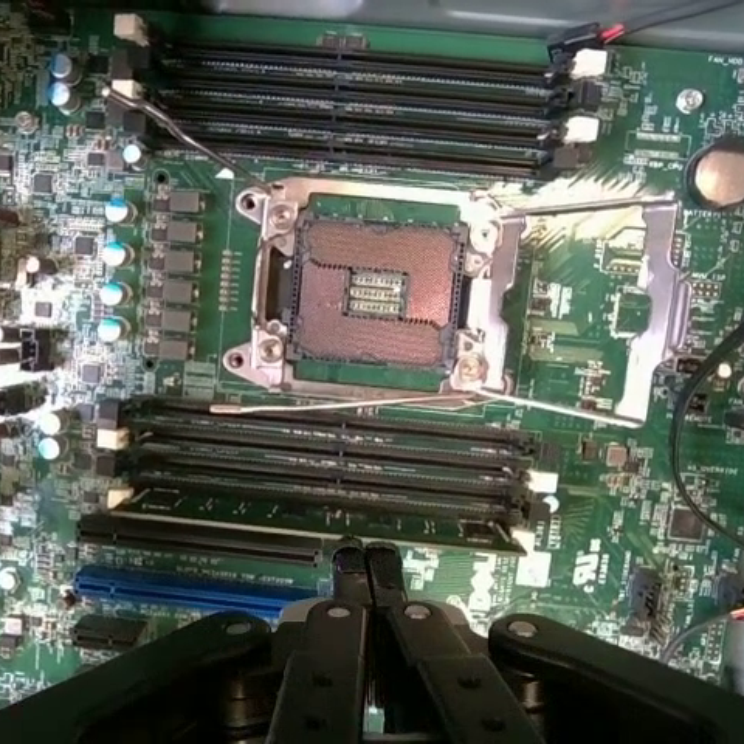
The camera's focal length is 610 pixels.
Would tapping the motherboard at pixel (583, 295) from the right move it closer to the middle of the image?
yes
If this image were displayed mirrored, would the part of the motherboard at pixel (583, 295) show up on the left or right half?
left
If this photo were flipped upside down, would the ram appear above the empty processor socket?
yes
